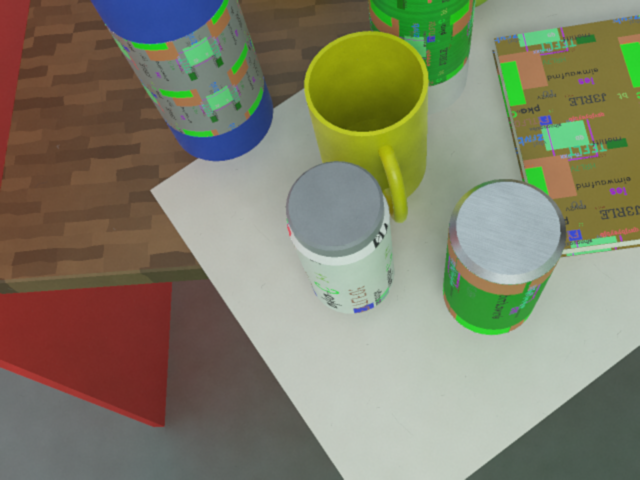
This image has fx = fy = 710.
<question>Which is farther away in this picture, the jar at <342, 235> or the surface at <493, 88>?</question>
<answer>surface at <493, 88></answer>
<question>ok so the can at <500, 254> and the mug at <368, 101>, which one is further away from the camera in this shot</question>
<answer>mug</answer>
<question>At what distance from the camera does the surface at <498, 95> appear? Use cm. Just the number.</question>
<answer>57.9</answer>
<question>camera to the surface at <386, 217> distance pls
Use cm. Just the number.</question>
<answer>43.1</answer>
